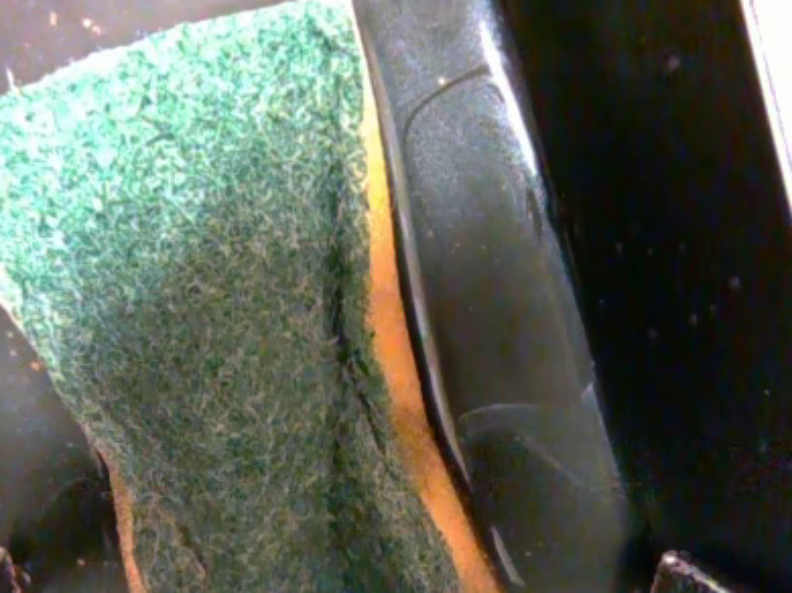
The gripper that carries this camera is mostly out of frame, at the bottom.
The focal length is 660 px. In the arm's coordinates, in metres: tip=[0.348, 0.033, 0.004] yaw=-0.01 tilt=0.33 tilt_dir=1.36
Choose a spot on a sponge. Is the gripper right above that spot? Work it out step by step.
Sponge: pixel (159, 187)
Where the gripper would land: (329, 586)
Offset right in the image ~ -0.022 m
Offset up in the image ~ 0.055 m
Image right, in the arm's axes = (cos(yaw), sin(yaw)) = (cos(-0.01), sin(-0.01)) = (1.000, -0.010)
Image up, in the arm's axes = (-sin(yaw), cos(yaw)) = (0.010, 1.000)
Move = offset right * image right + offset up * image up = -0.022 * (1.000, -0.010) + 0.055 * (0.010, 1.000) = (-0.021, 0.055) m
Target = tip + move = (0.348, 0.033) + (-0.021, 0.055) = (0.327, 0.088) m
Distance to move = sqrt((-0.021)**2 + 0.055**2) = 0.059 m
Lined up (within 0.02 m)? 0.059 >= 0.02, so no
